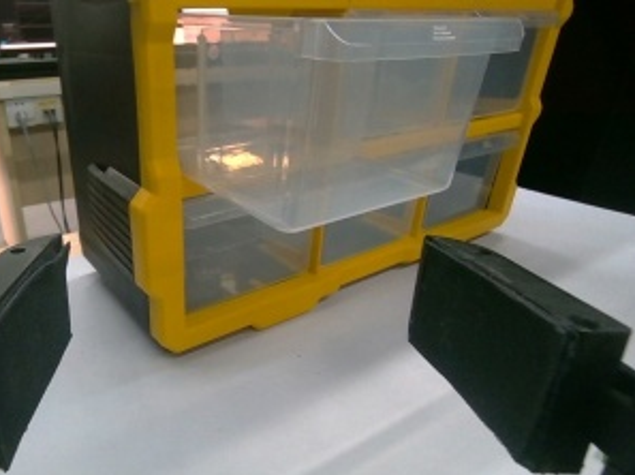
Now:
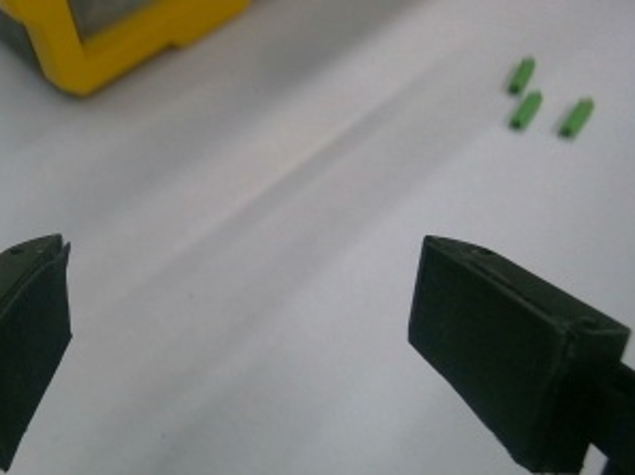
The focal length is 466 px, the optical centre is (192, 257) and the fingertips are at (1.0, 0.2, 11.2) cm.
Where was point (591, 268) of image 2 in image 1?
out of view
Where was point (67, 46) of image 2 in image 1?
[175, 314]
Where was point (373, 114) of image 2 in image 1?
[422, 411]
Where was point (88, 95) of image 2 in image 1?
[180, 353]
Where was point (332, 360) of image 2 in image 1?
out of view
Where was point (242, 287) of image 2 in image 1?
out of view
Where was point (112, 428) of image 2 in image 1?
out of view
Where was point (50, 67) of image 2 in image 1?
[157, 328]
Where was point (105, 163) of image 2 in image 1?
[185, 412]
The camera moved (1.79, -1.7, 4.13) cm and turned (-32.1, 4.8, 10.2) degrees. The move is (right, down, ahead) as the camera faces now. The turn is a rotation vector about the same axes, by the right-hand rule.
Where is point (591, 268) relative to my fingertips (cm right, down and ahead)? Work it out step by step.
In image 1: out of view, so can't triangulate
Depth by eye ~ 17.7 cm
Right of the camera = (x - centre x) * depth / focal length = (591 - 192) * 17.7 / 466 = 15.2 cm
Down from the camera = (y - centre y) * depth / focal length = (268 - 257) * 17.7 / 466 = 0.4 cm
Offset = (right, down, depth) - fingertips = (15.2, 0.4, 17.7) - (1.0, 0.2, 11.2) = (14.2, 0.2, 6.5) cm
If I closed now, would that point be between the fingertips? no
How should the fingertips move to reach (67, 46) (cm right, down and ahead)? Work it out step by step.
In image 1: (175, 314)
Lens distortion: small
Without the rotation = (175, 314) rotated by (32.1, -4.8, -10.2) degrees = (117, 46)
Disparity in x = 117 - 67 = 50 px
Pixels from centre = 117 - 192 = -75 px
Depth = (focal length * move right - pixels from centre * move ahead) / disparity = (466 * 1.79 - (-75) * 4.13) / 50 = (834.14 - (-309.75)) / 50 = 1143.89 / 50 = 22.9 cm
Right of the camera = (x - centre x) * depth / focal length = (67 - 192) * 22.9 / 466 = -6.1 cm
Down from the camera = (y - centre y) * depth / focal length = (46 - 257) * 22.9 / 466 = -10.4 cm
Offset = (right, down, depth) - fingertips = (-6.1, -10.4, 22.9) - (1.0, 0.2, 11.2) = (-7.1, -10.6, 11.7) cm
If I closed now, would that point be between the fingertips? no
